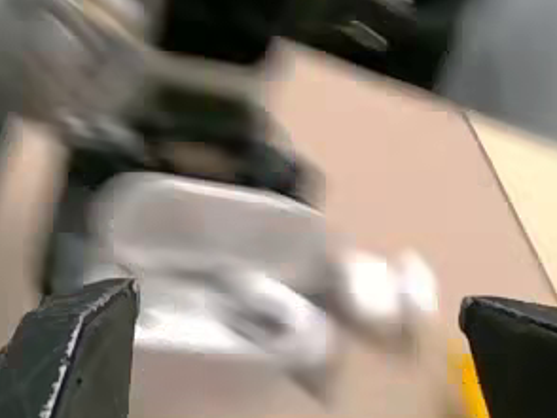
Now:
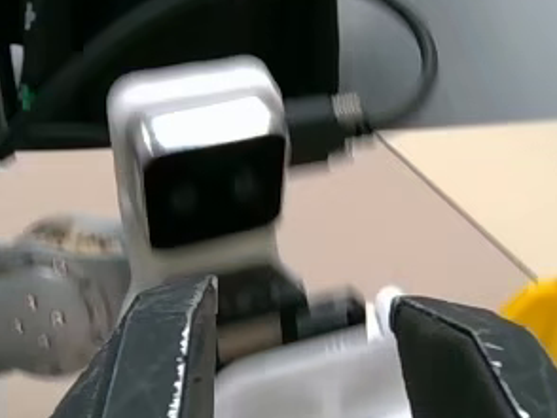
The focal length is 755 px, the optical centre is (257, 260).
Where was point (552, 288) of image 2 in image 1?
out of view
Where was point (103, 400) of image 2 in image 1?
on the gripper
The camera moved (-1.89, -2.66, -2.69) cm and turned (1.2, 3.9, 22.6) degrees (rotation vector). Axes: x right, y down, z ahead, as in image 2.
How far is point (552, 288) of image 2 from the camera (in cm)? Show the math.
Match in image 1: out of view, so can't triangulate
Depth ≈ 39.0 cm
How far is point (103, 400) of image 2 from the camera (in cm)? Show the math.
Match in image 1: it moves with the camera, so can't triangulate
Depth ≈ 6.7 cm
